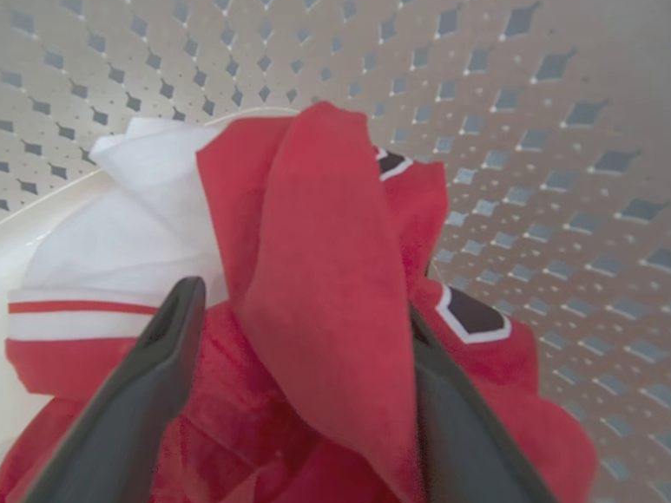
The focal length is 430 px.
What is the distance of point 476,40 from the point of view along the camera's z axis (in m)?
0.097

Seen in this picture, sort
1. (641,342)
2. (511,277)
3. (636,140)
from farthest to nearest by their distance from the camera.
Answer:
(511,277) → (641,342) → (636,140)

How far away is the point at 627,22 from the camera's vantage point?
77 mm

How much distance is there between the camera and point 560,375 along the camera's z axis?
0.451 feet

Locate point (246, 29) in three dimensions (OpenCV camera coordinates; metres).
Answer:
(-0.024, -0.062, 0.116)

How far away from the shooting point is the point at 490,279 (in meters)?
0.144

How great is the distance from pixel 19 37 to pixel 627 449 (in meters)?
0.190

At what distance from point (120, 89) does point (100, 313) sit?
2.84 inches

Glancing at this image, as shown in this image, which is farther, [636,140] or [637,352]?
[637,352]

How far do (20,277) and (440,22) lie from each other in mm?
176

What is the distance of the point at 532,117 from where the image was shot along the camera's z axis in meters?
0.101

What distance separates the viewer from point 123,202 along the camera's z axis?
5.77 inches

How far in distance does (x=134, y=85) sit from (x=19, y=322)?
89 mm

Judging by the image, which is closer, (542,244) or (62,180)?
(542,244)

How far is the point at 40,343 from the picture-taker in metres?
0.133

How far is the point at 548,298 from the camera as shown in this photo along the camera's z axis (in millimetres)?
128

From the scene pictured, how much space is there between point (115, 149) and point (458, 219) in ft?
0.377

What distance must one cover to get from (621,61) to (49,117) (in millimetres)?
142

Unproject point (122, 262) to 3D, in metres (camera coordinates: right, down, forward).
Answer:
(-0.075, 0.004, 0.144)

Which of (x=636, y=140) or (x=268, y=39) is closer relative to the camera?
(x=636, y=140)

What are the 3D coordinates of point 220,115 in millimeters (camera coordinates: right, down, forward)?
(-40, -48, 147)

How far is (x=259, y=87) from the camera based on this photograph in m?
0.138

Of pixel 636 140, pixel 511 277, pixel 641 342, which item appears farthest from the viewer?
pixel 511 277
